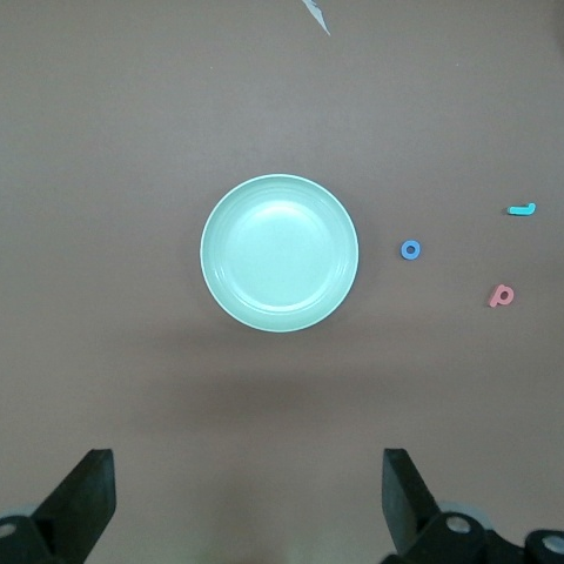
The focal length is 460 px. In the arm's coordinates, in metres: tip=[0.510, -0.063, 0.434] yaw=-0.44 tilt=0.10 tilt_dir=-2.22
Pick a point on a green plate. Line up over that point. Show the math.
Green plate: at (279, 253)
Where the gripper would land: (277, 273)
Gap right in the image ≈ 0.002 m
Gap up in the image ≈ 0.026 m
Image right, in the arm's axes = (cos(yaw), sin(yaw)) = (cos(-0.44), sin(-0.44)) = (0.905, -0.426)
Image up, in the arm's axes = (-sin(yaw), cos(yaw)) = (0.426, 0.905)
Move = gap right · image right + gap up · image up = 0.002 · (0.905, -0.426) + 0.026 · (0.426, 0.905) = (0.013, 0.023) m
New position = tip + move = (0.510, -0.063) + (0.013, 0.023) = (0.523, -0.040) m
Length of the move = √(0.013² + 0.023²) = 0.026 m
Already lined up (within 0.02 m)? 0.026 ≥ 0.02, so no
